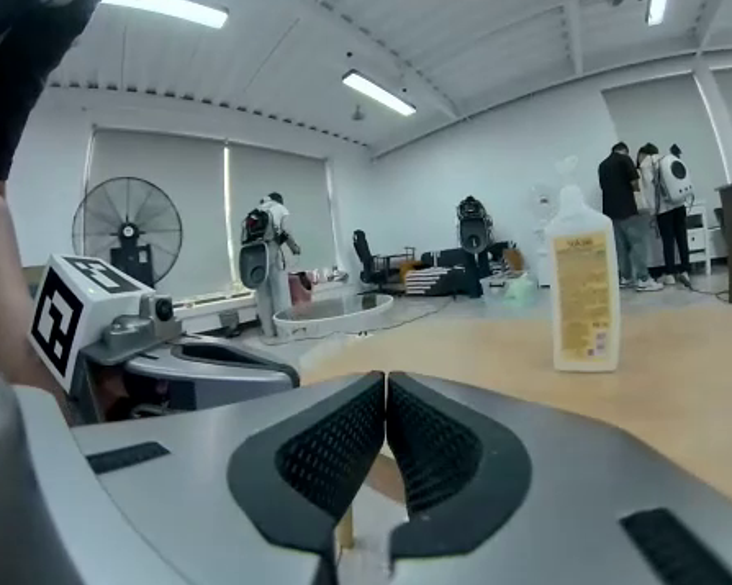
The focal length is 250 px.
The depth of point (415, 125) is 351.9 cm.
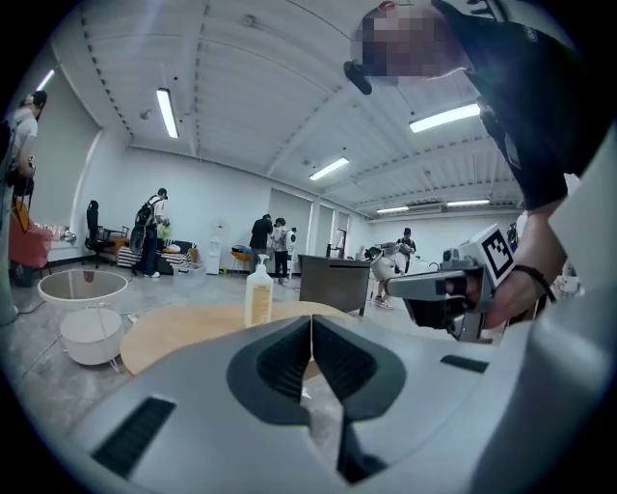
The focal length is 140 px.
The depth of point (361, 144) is 229.8 cm.
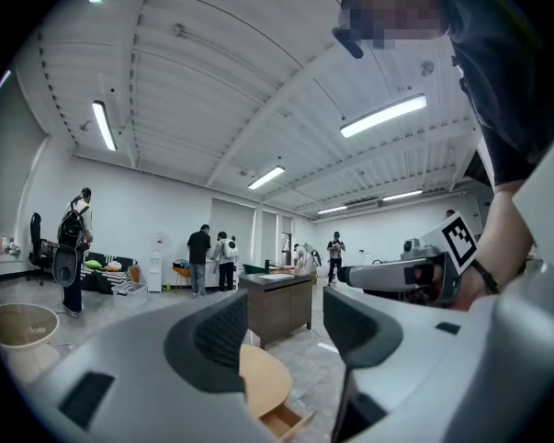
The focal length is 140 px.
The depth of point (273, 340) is 109.9 cm.
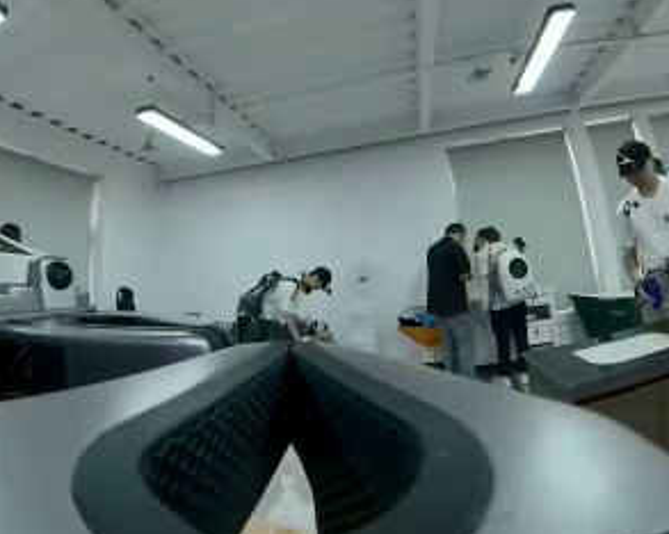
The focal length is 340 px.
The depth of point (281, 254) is 417.6 cm.
